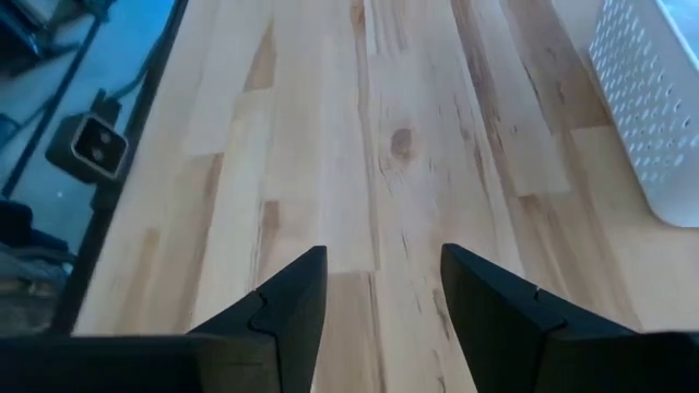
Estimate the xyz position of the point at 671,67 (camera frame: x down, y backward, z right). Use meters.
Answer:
(-0.067, -0.181, 0.162)

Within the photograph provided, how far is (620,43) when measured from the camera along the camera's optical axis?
0.230 metres

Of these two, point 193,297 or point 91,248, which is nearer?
point 193,297

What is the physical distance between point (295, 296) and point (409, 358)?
15.9 centimetres

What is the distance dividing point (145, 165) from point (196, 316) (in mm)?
157

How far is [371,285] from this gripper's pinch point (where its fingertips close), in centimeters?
12.6

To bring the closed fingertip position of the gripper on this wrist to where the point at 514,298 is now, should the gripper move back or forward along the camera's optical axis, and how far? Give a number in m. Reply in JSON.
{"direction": "back", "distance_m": 0.040}

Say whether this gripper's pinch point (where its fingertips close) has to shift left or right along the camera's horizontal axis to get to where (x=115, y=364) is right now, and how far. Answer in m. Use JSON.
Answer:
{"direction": "left", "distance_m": 0.034}

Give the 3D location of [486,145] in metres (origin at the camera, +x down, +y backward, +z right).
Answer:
(-0.038, -0.264, 0.097)

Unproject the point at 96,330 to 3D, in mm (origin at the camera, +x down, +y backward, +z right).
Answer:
(95, -249, -185)

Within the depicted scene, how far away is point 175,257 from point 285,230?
88mm

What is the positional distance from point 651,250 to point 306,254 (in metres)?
0.221

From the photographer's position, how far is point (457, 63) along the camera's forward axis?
0.310 m

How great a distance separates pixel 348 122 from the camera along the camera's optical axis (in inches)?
11.80

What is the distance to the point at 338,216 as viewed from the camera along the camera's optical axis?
10.16 inches

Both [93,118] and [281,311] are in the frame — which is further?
[93,118]

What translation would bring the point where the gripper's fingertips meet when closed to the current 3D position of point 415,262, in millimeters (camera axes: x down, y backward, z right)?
(25, -122, 28)

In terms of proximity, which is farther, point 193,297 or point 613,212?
point 193,297

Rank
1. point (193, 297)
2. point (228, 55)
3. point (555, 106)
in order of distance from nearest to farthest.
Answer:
point (193, 297) < point (555, 106) < point (228, 55)

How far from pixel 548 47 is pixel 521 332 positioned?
1.020 feet

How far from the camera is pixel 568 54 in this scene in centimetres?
29.2

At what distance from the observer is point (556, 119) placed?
26.4 cm

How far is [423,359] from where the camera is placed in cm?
20.3

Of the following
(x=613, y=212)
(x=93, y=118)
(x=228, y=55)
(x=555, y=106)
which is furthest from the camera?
(x=228, y=55)

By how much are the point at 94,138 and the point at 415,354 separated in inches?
11.81

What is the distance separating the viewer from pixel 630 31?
217 mm

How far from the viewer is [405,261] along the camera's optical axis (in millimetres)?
233
